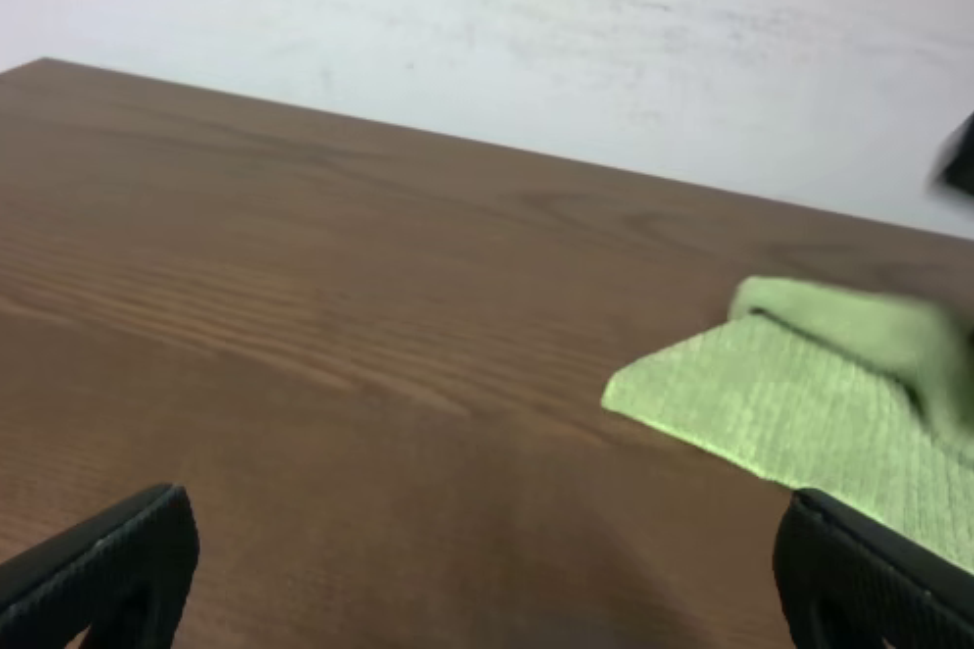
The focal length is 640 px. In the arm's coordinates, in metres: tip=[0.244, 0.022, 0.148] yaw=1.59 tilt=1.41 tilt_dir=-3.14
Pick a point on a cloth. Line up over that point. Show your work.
Cloth: pixel (835, 391)
Going straight down, the gripper lands: below the picture
Error right in the picture ≈ 0.239 m
Error up in the picture ≈ 0.223 m
Picture right, in the arm's axes = (cos(yaw), sin(yaw)) = (cos(1.59), sin(1.59)) = (-0.019, 1.000)
Picture up, in the arm's axes = (-sin(yaw), cos(yaw)) = (-1.000, -0.019)
Move = error right · picture right + error up · picture up = 0.239 · (-0.019, 1.000) + 0.223 · (-1.000, -0.019) = (-0.228, 0.235) m
Target = tip + move = (0.244, 0.022) + (-0.228, 0.235) = (0.016, 0.257) m
Length of the move = √((-0.228)² + 0.235²) = 0.327 m
Already lined up (within 0.02 m)? 0.327 ≥ 0.02, so no
